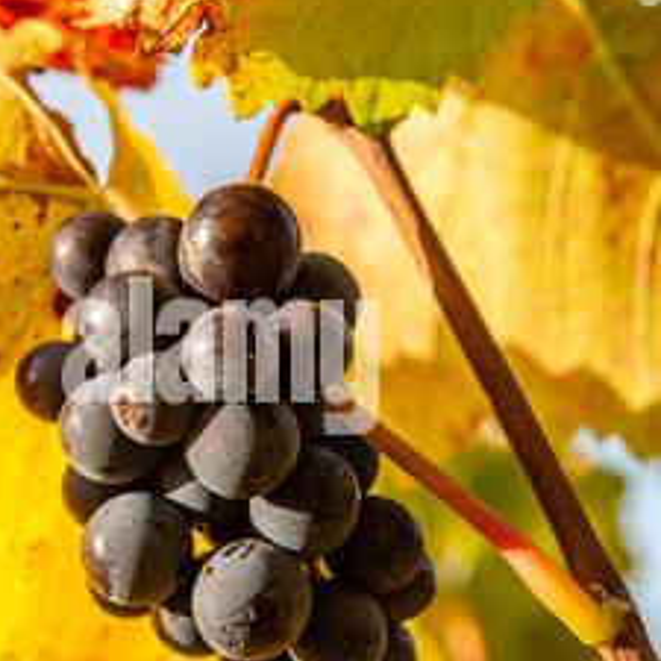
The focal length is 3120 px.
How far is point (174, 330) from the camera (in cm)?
39.0
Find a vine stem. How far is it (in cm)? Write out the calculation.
Position in the image: (506, 542)
Edge pixels: (374, 424), (612, 636)
Size in the image = sqrt((612 - 374)^2 + (636 - 424)^2) = 319 px
Physical size: about 4.0 cm
Distance = focal length * physical size / size in the image = 3120 * 4.0 / 319 = 39.1 cm
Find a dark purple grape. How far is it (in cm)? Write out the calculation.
Position in the image: (239, 245)
Edge pixels: (180, 262), (298, 227)
Size in the image = sqrt((298 - 180)^2 + (262 - 227)^2) = 123 px
Physical size: about 1.5 cm
Distance = focal length * physical size / size in the image = 3120 * 1.5 / 123 = 38.0 cm
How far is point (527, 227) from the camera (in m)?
0.56
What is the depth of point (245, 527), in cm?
39.0
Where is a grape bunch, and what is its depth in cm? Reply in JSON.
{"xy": [224, 448], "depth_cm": 37.7}
